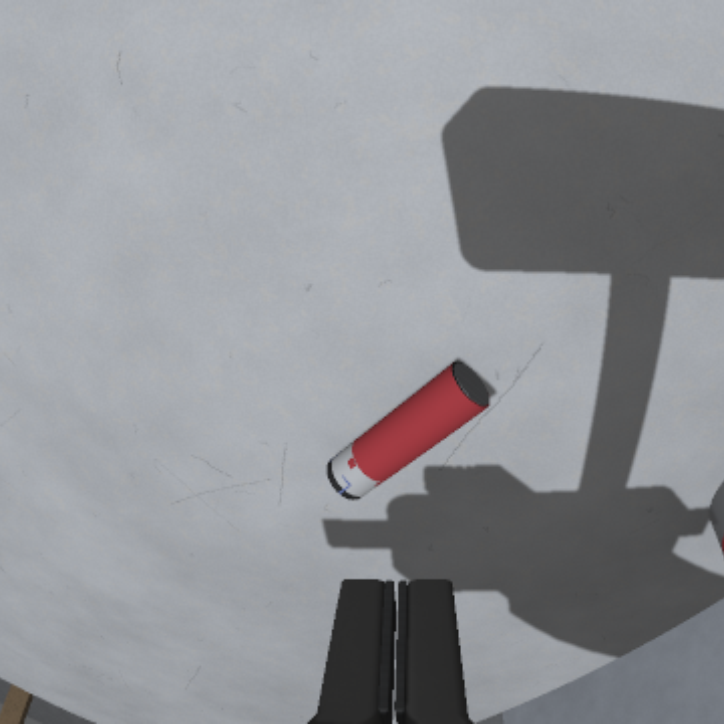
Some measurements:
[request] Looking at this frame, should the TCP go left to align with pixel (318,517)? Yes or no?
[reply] yes
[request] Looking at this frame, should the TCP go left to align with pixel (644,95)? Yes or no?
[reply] no
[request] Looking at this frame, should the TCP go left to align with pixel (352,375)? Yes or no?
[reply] yes
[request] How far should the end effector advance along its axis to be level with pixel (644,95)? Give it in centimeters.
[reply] I'd say 5.3 cm.
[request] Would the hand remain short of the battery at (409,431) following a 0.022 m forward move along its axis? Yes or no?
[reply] yes
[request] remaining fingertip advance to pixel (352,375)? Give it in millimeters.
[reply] 55 mm more.
